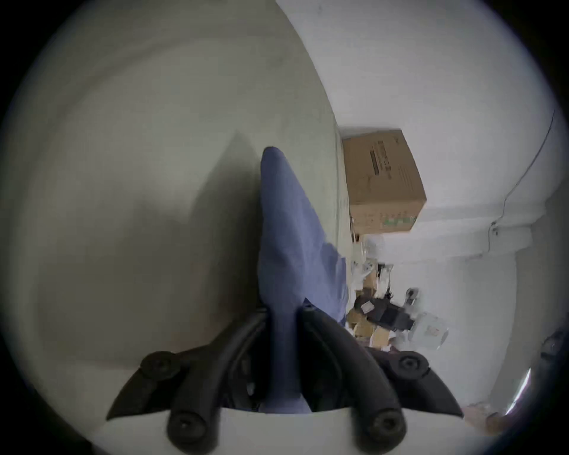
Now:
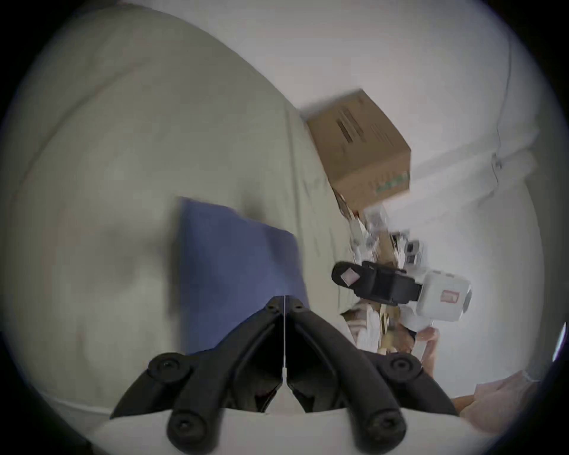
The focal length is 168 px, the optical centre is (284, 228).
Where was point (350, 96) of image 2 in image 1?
[388, 132]
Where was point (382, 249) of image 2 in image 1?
[369, 275]
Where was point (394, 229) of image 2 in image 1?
[382, 260]
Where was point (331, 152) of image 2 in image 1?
[357, 177]
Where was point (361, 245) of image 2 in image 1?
[359, 268]
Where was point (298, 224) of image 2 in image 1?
[335, 240]
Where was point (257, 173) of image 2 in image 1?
[323, 188]
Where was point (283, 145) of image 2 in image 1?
[333, 164]
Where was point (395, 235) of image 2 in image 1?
[380, 265]
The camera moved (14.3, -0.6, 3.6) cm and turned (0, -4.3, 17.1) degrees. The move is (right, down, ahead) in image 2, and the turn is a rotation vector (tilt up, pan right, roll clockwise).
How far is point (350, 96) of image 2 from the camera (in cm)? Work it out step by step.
Same point in image 1: (388, 132)
Lens distortion: too large to triangulate
Depth ≈ 89.6 cm
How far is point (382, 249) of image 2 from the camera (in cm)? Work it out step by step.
Same point in image 1: (369, 275)
Lens distortion: too large to triangulate
Depth ≈ 161.7 cm
